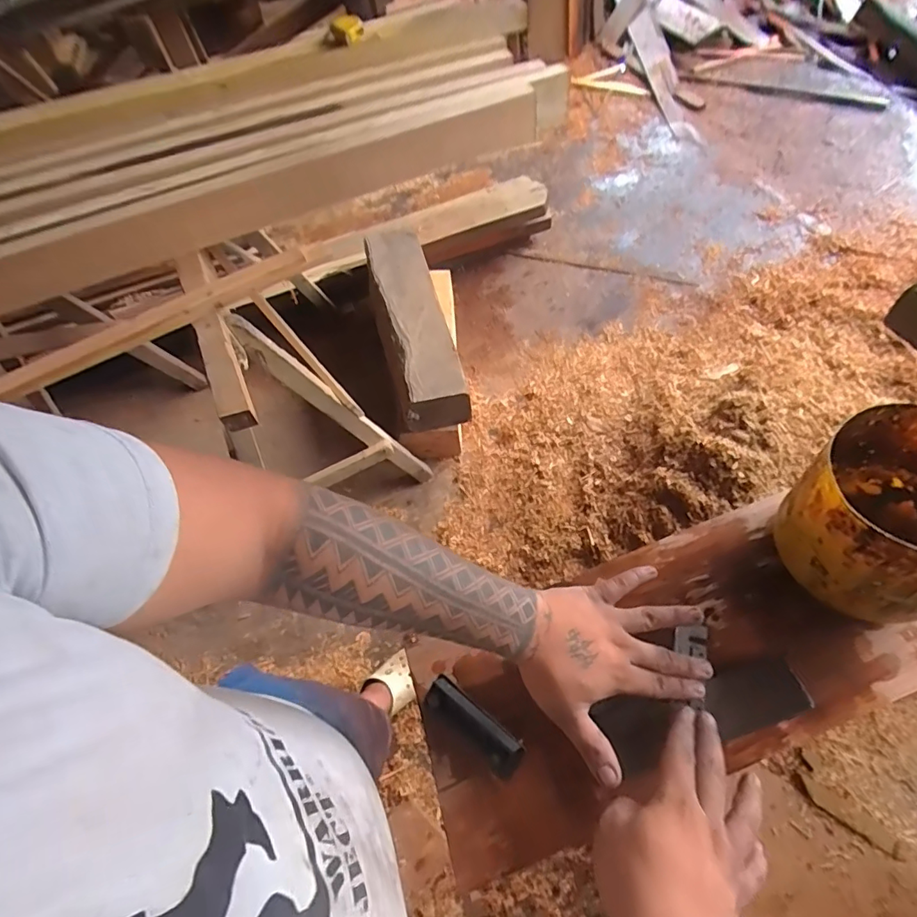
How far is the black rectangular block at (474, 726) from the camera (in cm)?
48.9
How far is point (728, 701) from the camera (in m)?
0.47
